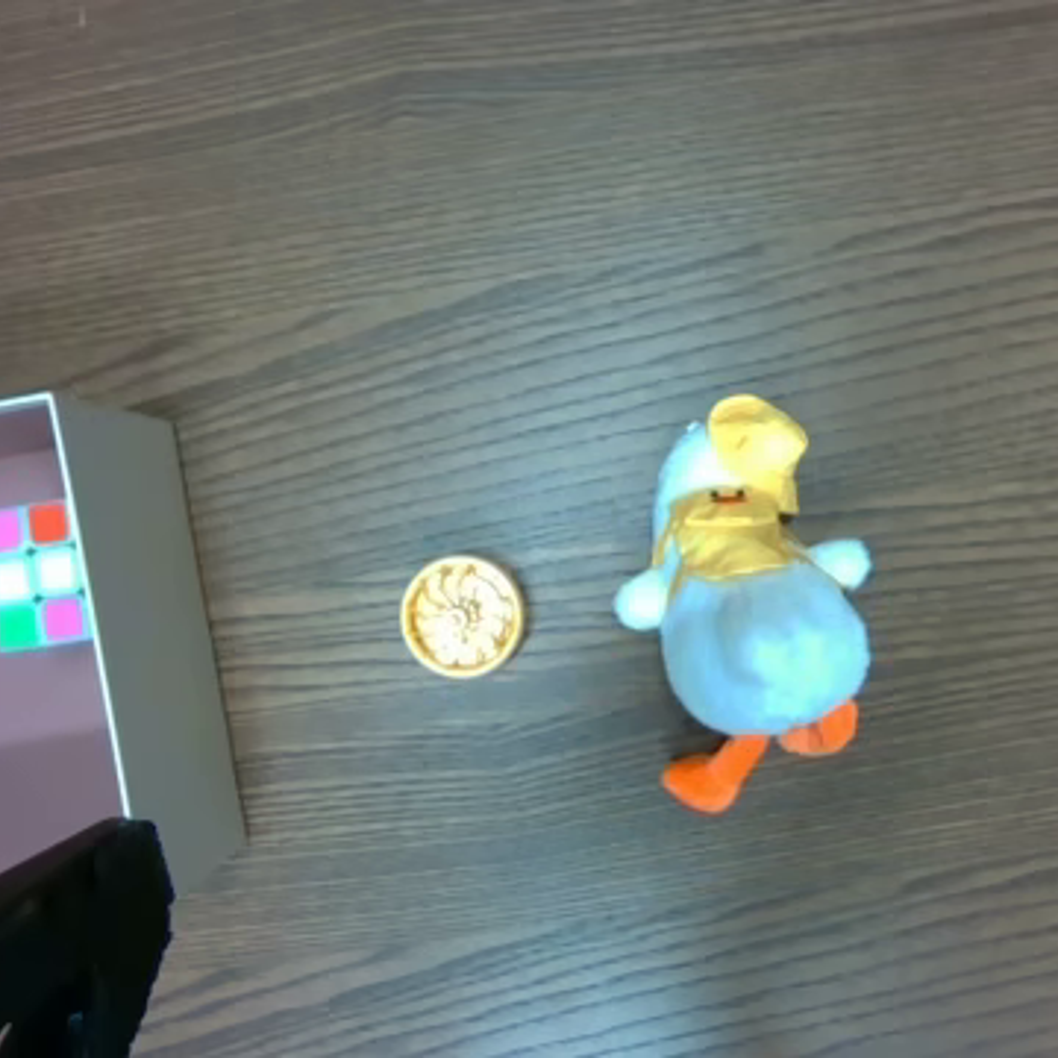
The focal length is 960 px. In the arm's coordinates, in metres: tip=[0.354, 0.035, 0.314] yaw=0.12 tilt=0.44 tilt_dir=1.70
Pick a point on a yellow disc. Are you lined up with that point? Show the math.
Yellow disc: pixel (465, 606)
Spot straight below the gripper: (609, 613)
Gap right in the picture ≈ -0.059 m
Gap up in the picture ≈ 0.004 m
Picture right, in the arm's axes = (cos(yaw), sin(yaw)) = (cos(0.12), sin(0.12)) = (0.993, 0.120)
Picture up, in the arm's axes = (-sin(yaw), cos(yaw)) = (-0.120, 0.993)
Move = gap right × picture right + gap up × picture up = -0.059 × (0.993, 0.120) + 0.004 × (-0.120, 0.993) = (-0.059, -0.003) m
Target = tip + move = (0.354, 0.035) + (-0.059, -0.003) = (0.295, 0.032) m
Distance to move = √((-0.059)² + (-0.003)²) = 0.059 m
Lined up (within 0.02 m)? 0.059 ≥ 0.02, so no
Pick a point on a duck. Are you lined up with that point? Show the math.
Duck: pixel (739, 592)
Spot straight below the gripper: (609, 613)
Gap right in the picture ≈ 0.047 m
Gap up in the picture ≈ 0.013 m
Picture right, in the arm's axes = (cos(yaw), sin(yaw)) = (cos(0.12), sin(0.12)) = (0.993, 0.120)
Picture up, in the arm's axes = (-sin(yaw), cos(yaw)) = (-0.120, 0.993)
Move = gap right × picture right + gap up × picture up = 0.047 × (0.993, 0.120) + 0.013 × (-0.120, 0.993) = (0.045, 0.019) m
Target = tip + move = (0.354, 0.035) + (0.045, 0.019) = (0.399, 0.054) m
Distance to move = √(0.045² + 0.019²) = 0.049 m
Lined up (within 0.02 m)? 0.049 ≥ 0.02, so no
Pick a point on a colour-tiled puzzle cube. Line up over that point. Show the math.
Colour-tiled puzzle cube: pixel (33, 559)
Spot straight below the gripper: (609, 613)
Gap right in the picture ≈ -0.224 m
Gap up in the picture ≈ 0.023 m
Picture right, in the arm's axes = (cos(yaw), sin(yaw)) = (cos(0.12), sin(0.12)) = (0.993, 0.120)
Picture up, in the arm's axes = (-sin(yaw), cos(yaw)) = (-0.120, 0.993)
Move = gap right × picture right + gap up × picture up = -0.224 × (0.993, 0.120) + 0.023 × (-0.120, 0.993) = (-0.225, -0.004) m
Target = tip + move = (0.354, 0.035) + (-0.225, -0.004) = (0.129, 0.031) m
Distance to move = √((-0.225)² + (-0.004)²) = 0.225 m
Lined up before moving (within 0.02 m)? 0.225 ≥ 0.02, so no
